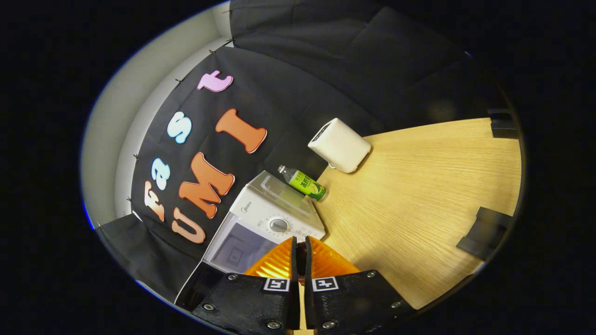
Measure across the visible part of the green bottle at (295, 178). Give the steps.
Actual size ≈ 18.8 cm
Edge pixels: (279, 168), (323, 197)
Size in pixels = √((323 − 279)² + (197 − 168)²) = 53 px
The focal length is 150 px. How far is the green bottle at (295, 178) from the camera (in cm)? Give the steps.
Distance from the camera = focal length × actual size / size in pixels = 150 × 18.8 / 53 = 53.2 cm
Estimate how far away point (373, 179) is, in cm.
34.2
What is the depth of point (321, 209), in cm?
48.1
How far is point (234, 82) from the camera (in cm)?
67.6
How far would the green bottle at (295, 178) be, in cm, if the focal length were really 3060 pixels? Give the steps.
Distance from the camera = focal length × actual size / size in pixels = 3060 × 18.8 / 53 = 1085.4 cm
